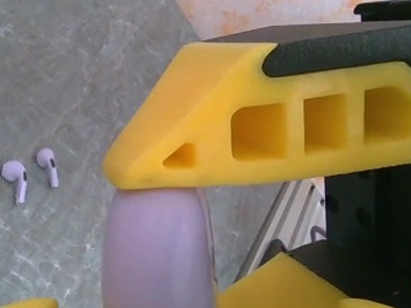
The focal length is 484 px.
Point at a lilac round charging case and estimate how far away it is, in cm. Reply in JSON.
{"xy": [161, 302], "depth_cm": 7.9}
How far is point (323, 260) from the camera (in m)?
0.144
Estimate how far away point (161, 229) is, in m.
0.083
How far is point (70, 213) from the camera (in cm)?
38.9
